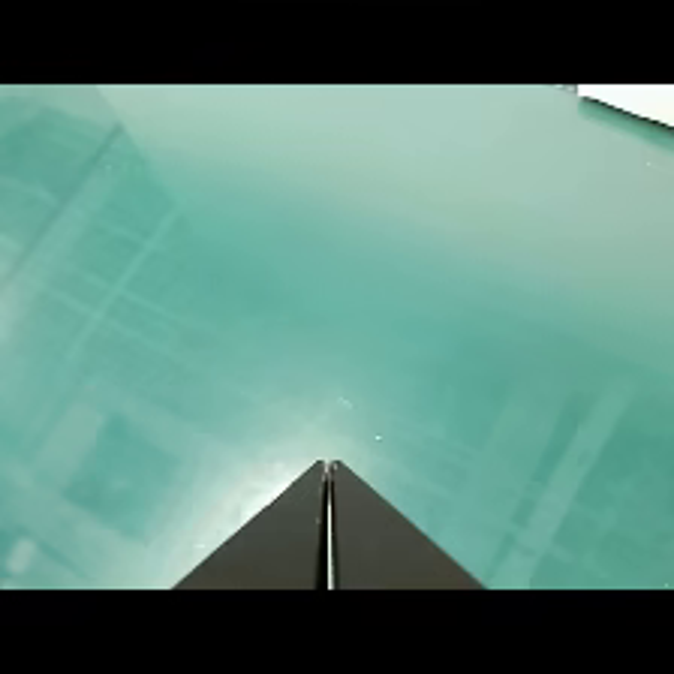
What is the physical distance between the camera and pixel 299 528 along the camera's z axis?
127mm

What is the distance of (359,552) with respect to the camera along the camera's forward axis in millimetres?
118

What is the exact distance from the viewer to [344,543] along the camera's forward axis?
0.130 meters

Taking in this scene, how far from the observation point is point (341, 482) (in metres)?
0.151

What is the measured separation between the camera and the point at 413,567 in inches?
4.32
